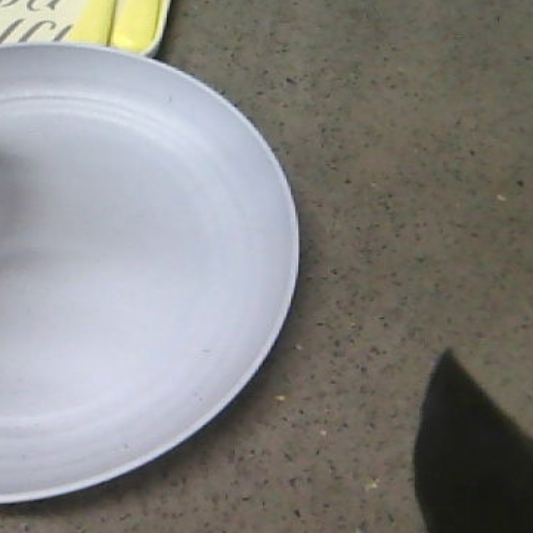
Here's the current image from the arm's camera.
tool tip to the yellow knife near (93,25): 335 mm
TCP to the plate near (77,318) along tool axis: 179 mm
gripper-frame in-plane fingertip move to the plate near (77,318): left: 42 mm / down: 64 mm
